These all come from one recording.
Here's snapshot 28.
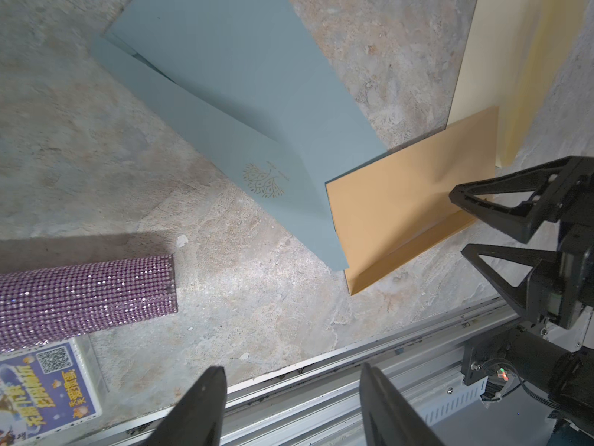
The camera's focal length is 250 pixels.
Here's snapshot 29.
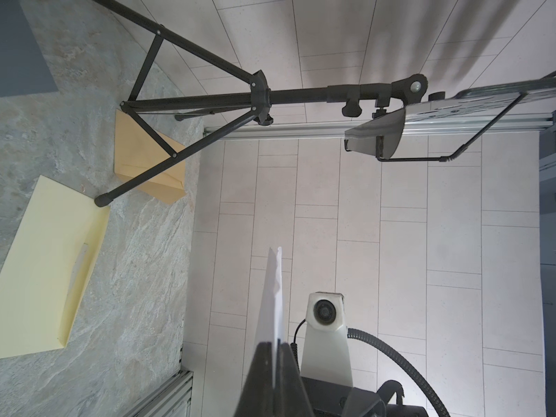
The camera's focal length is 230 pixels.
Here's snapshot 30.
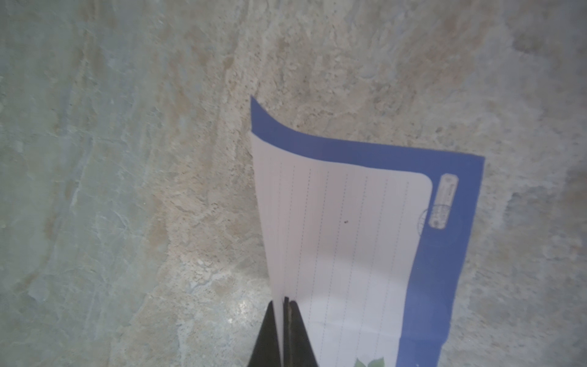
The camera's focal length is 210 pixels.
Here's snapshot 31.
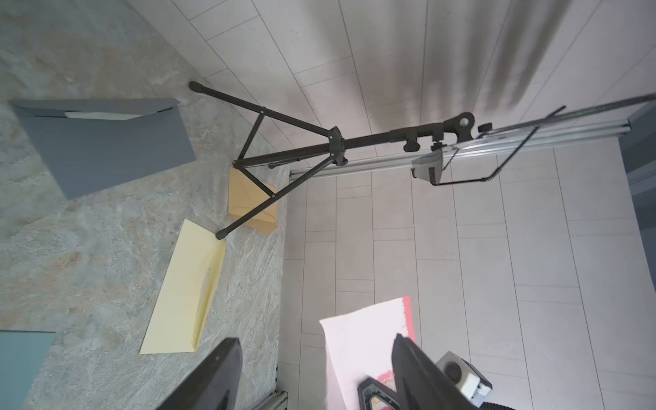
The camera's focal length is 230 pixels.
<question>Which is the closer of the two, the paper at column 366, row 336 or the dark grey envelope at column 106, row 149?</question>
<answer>the paper</answer>
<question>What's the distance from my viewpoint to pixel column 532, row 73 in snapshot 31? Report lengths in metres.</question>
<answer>0.463 m</answer>
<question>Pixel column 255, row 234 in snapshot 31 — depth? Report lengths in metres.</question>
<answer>0.645 m</answer>
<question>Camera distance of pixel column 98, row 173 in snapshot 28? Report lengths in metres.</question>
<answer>0.145 m</answer>
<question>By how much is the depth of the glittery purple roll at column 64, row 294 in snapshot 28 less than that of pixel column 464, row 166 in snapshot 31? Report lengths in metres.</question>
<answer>0.576 m</answer>
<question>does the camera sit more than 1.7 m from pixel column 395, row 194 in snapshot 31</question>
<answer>no</answer>
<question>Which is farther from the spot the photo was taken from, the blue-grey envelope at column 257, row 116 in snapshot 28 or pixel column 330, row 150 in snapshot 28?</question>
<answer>pixel column 330, row 150 in snapshot 28</answer>
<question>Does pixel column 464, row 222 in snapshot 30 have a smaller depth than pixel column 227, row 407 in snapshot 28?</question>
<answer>yes</answer>
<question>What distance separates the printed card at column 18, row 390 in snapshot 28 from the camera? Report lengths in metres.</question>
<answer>0.133 m</answer>
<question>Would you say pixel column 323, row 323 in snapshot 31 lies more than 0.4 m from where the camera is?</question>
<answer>no</answer>
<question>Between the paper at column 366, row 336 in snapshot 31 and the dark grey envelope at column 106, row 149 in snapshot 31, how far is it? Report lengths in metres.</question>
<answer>0.420 m</answer>
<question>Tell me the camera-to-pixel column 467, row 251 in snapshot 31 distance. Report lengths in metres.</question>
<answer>0.656 m</answer>
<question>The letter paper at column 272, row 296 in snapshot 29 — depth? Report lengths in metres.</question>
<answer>0.095 m</answer>
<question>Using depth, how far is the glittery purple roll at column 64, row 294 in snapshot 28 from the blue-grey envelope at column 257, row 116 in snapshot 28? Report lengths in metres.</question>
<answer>0.148 m</answer>
